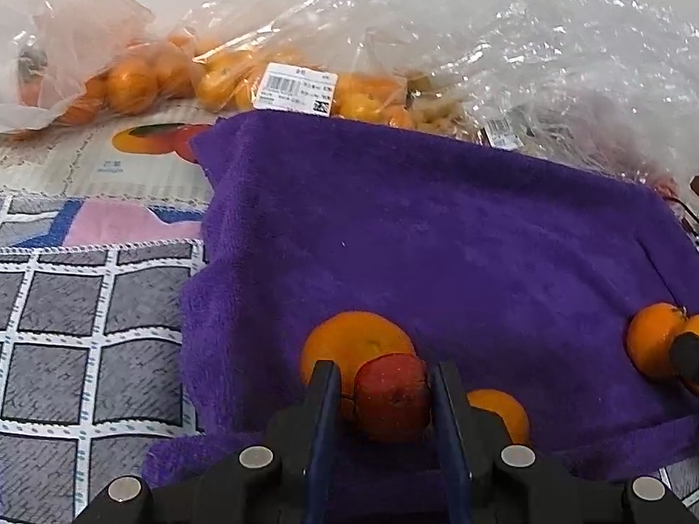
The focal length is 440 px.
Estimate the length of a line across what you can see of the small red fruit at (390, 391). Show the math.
True size ≈ 2.5 cm
Edge pixels: (388, 354), (395, 444)
Apparent size = √((395 − 388)² + (444 − 354)²) = 90 px
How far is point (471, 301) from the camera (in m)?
0.217
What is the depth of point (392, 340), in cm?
14.9
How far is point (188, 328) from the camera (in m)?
0.132
